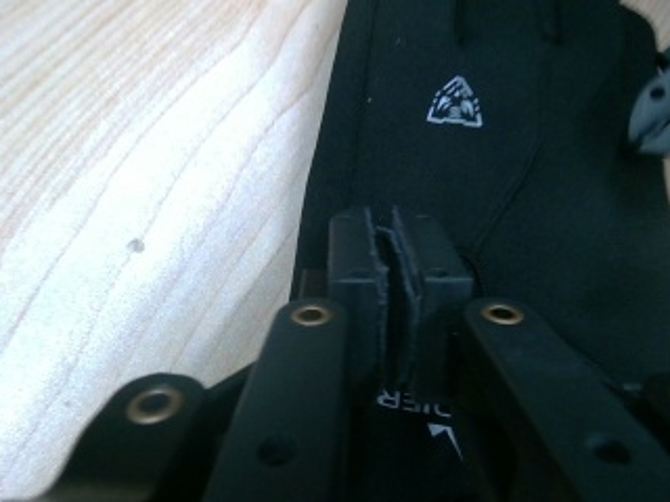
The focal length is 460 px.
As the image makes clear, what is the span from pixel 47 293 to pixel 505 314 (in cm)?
10.9

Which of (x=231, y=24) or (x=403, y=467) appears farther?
(x=231, y=24)

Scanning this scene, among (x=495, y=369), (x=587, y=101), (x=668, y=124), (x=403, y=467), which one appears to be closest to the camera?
(x=495, y=369)

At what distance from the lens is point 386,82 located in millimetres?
120

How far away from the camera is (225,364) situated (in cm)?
11.5

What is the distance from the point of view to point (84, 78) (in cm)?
13.7

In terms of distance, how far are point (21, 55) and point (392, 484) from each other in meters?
0.155

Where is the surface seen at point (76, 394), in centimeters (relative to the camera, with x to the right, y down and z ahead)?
(-6.1, 3.4, 10.9)

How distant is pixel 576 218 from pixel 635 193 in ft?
0.088

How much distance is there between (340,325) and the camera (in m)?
0.072

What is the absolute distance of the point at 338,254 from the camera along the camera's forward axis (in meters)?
0.085

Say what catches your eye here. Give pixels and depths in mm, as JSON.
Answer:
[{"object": "glove", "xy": [532, 157], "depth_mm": 121}]

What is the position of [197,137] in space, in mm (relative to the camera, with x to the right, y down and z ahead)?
(-40, -33, 134)

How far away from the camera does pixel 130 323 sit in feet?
0.379

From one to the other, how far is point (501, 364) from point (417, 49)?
9.6 centimetres

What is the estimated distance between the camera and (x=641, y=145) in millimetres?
113

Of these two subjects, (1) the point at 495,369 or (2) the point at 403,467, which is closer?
(1) the point at 495,369

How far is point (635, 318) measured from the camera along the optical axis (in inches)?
4.48
